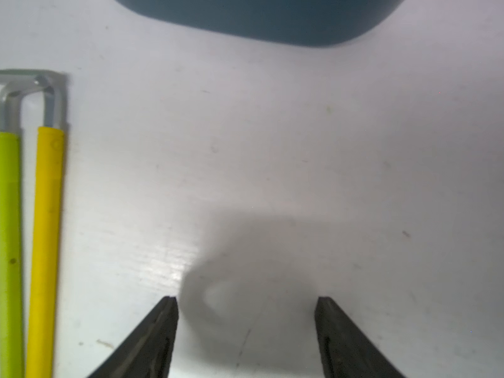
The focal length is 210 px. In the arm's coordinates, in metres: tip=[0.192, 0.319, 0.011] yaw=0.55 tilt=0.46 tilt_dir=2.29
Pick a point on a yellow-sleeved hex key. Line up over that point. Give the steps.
Yellow-sleeved hex key: pixel (23, 82)
Spot straight below the gripper: (243, 300)
Offset right in the image: about -0.112 m
Offset up in the image: about 0.100 m
Image right, in the arm's axes = (cos(yaw), sin(yaw)) = (cos(0.55), sin(0.55)) = (0.853, 0.523)
Image up, in the arm's axes = (-sin(yaw), cos(yaw)) = (-0.523, 0.853)
Move = offset right * image right + offset up * image up = -0.112 * (0.853, 0.523) + 0.100 * (-0.523, 0.853) = (-0.148, 0.027) m
Goal = tip + move = (0.192, 0.319) + (-0.148, 0.027) = (0.044, 0.346) m
Distance to move = sqrt((-0.148)^2 + 0.027^2) = 0.150 m
Lined up before the move (within 0.02 m)? 0.150 >= 0.02, so no
